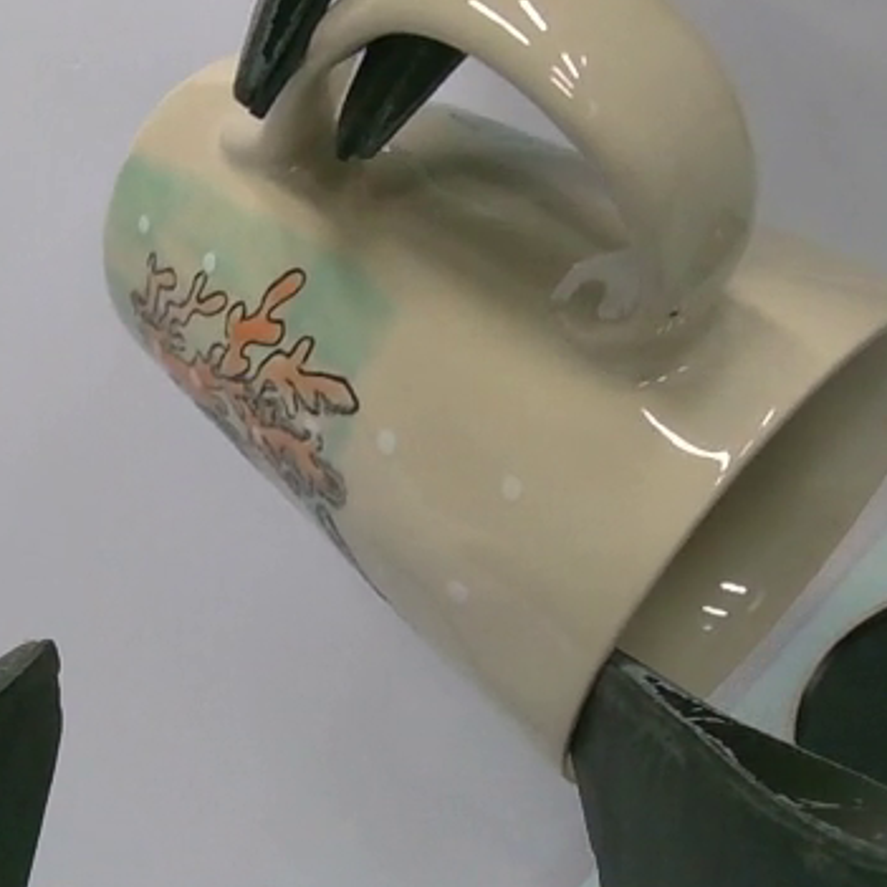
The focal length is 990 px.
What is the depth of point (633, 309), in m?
0.12
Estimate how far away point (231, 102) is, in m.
0.17
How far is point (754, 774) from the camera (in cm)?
9.2
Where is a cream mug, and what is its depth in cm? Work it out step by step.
Pixel: (587, 410)
Edge pixels: (314, 514), (736, 103)
Apparent span = √((736 − 314)² + (514 − 103)²) = 589 px
Physical span ≈ 8.3 cm
Depth = focal length × physical span / apparent span = 990 × 8.3 / 589 = 14.0 cm
